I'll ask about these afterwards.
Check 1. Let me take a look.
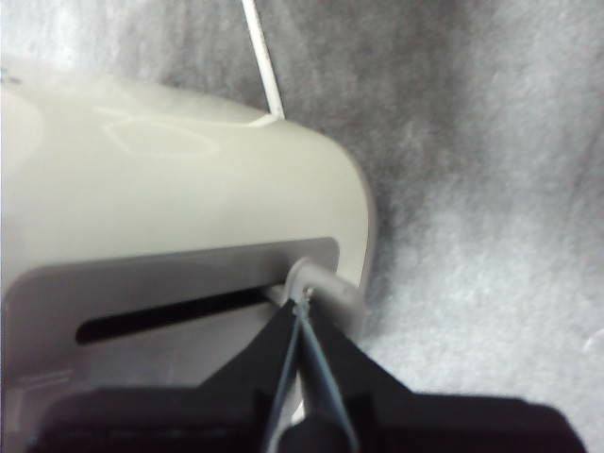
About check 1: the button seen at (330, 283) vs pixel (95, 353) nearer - pixel (95, 353)
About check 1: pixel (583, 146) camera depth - 6 inches
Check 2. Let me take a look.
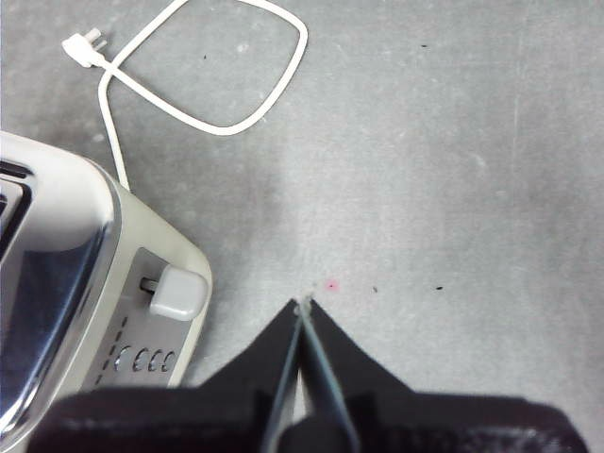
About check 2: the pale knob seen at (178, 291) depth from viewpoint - 9 inches
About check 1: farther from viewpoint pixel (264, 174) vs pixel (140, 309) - pixel (264, 174)
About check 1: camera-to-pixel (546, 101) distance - 6 inches
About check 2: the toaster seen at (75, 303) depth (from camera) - 8 inches
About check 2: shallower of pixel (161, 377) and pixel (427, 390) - pixel (161, 377)
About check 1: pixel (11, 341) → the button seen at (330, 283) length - 3 inches
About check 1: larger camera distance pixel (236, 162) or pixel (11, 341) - pixel (236, 162)
